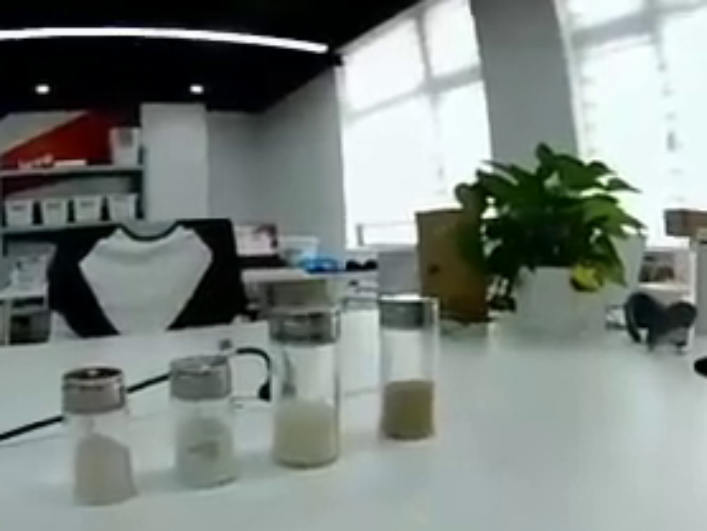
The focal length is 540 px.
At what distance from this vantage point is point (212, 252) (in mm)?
1234

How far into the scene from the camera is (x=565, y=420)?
507mm

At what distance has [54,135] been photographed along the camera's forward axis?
4524mm

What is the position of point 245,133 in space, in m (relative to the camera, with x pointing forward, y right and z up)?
(5.502, -1.090, 1.417)

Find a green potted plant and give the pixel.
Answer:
(548, 227)

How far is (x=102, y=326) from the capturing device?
111.2 cm

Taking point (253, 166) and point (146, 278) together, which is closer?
point (146, 278)

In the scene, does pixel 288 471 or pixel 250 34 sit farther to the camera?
pixel 250 34

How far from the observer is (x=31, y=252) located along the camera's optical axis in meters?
4.23

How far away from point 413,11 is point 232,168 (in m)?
2.62

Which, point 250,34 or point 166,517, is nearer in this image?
point 166,517

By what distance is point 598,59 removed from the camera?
2.46 m

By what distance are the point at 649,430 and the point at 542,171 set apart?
660mm

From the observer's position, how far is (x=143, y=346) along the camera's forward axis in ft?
2.97

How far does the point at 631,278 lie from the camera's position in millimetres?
1407

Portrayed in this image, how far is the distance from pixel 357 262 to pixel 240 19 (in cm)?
227.9

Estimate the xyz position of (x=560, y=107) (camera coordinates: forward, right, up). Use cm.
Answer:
(266.5, 115.6, 85.0)

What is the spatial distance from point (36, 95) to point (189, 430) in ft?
17.71
